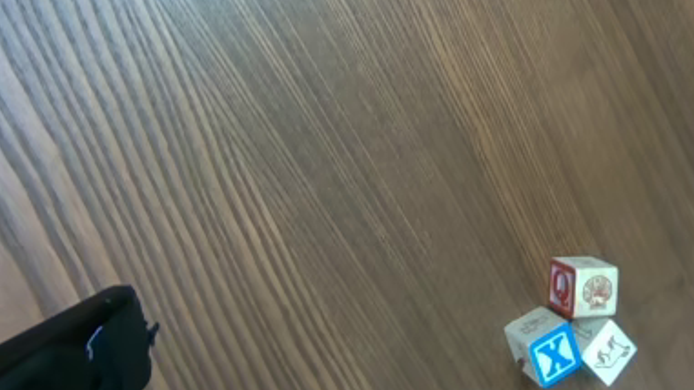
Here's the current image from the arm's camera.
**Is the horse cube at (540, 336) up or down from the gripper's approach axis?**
down

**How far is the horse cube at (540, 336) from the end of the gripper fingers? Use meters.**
0.273

